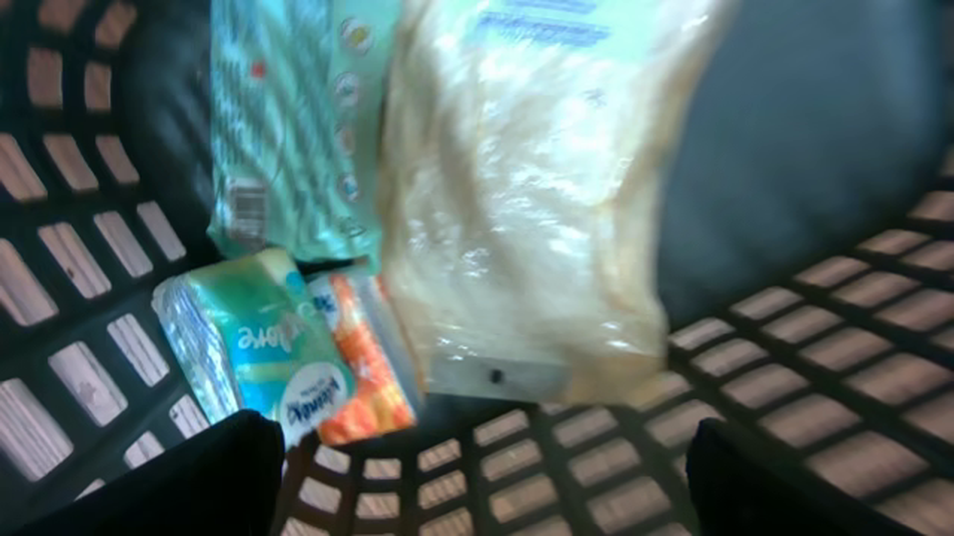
Measure the sideways offset of the teal soft packet at (240, 317) from the jaws. I need it in cm. Answer in JSON. Count right as positive.
Answer: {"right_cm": -8.8}
Forward distance along the tool axis, fingertips to the teal soft packet at (240, 317)? I need it in cm. Answer in JSON.
Answer: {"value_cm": 8.2}
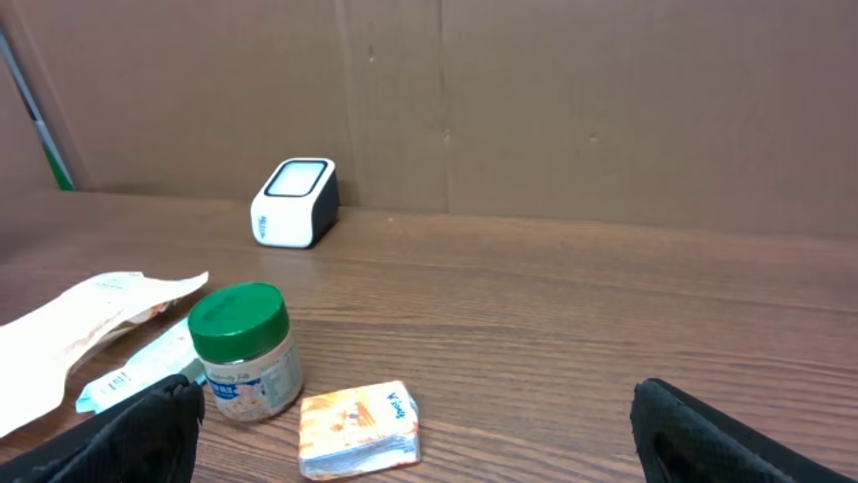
Measure the sideways offset of the pale green packet at (165, 360) from the jaws. I need it in cm. Answer in JSON. Count right as positive.
Answer: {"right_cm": -21.5}
Forward distance along the tool axis, fingertips to the pale green packet at (165, 360)? I need it in cm. Answer in JSON.
Answer: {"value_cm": 20.8}
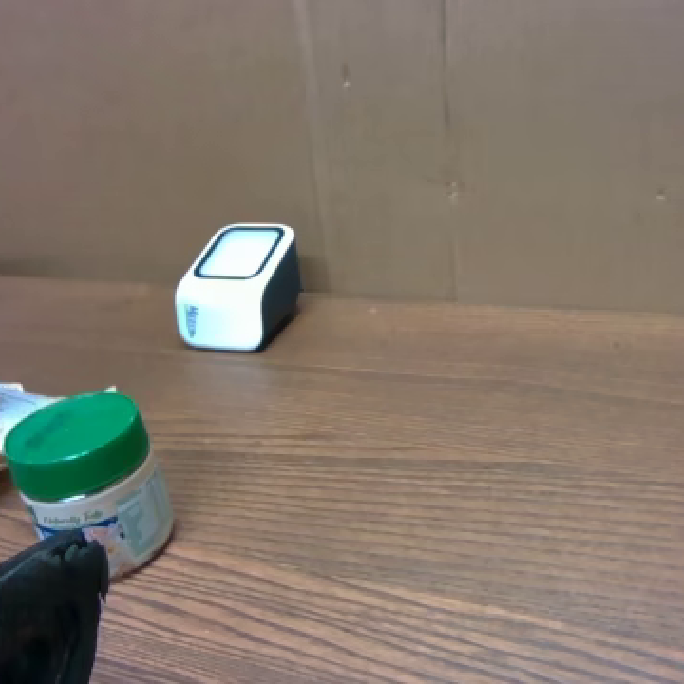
Measure the sideways offset of the jar at (82, 464) from the jaws. I need it in cm. Answer in JSON. Count right as positive.
Answer: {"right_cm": -16.7}
Forward distance along the tool axis, fingertips to the jar at (82, 464)? I need it in cm. Answer in JSON.
Answer: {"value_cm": 17.4}
